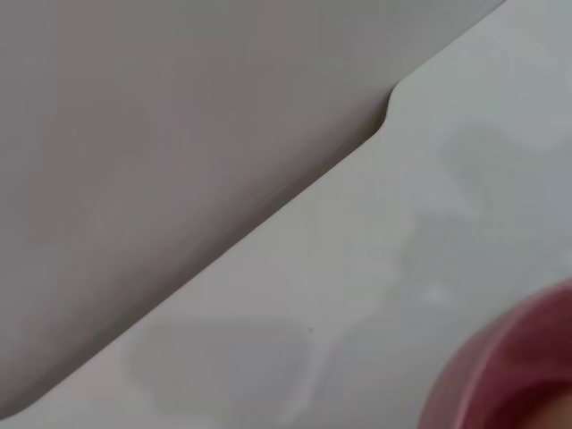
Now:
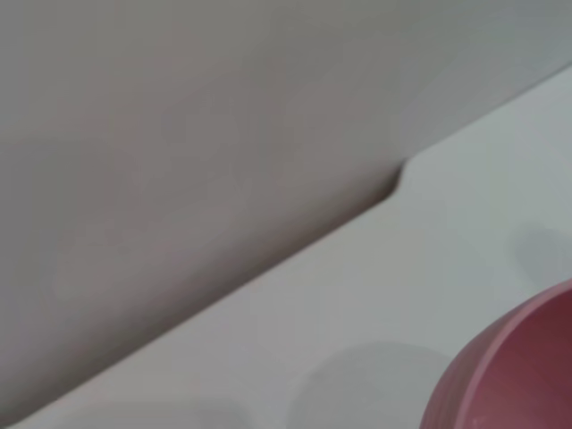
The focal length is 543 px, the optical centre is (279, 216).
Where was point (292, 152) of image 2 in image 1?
[260, 106]
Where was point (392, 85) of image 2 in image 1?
[363, 15]
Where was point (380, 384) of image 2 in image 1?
[370, 333]
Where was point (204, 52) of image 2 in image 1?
[130, 26]
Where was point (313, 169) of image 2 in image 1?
[288, 118]
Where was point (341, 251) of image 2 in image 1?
[328, 198]
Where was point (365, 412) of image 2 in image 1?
[356, 362]
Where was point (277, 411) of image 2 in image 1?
[270, 370]
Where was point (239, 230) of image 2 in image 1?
[219, 191]
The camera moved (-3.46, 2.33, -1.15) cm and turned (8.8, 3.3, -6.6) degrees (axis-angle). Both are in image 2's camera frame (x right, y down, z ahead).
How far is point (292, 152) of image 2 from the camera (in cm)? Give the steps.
Same point in image 1: (260, 106)
Lens distortion: small
Without the rotation = (260, 106) rotated by (-8.8, -3.3, 6.6) degrees = (237, 187)
Disparity in x = 237 − 292 = -55 px
Pixels from centre = 237 − 279 = -42 px
Depth = (focal length × move right − pixels from centre × move ahead) / disparity = (543 × (-3.46) − (-42) × (-1.15)) / (-55) = (-1878.78 − 48.3) / (-55) = -1927.08 / (-55) = 35.0 cm
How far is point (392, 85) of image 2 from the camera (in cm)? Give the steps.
Same point in image 1: (363, 15)
Lens distortion: small
Without the rotation = (363, 15) rotated by (-8.8, -3.3, 6.6) degrees = (345, 115)
Disparity in x = 345 − 392 = -47 px
Pixels from centre = 345 − 279 = 66 px
Depth = (focal length × move right − pixels from centre × move ahead) / disparity = (543 × (-3.46) − 66 × (-1.15)) / (-47) = (-1878.78 − (-75.9)) / (-47) = -1802.88 / (-47) = 38.4 cm
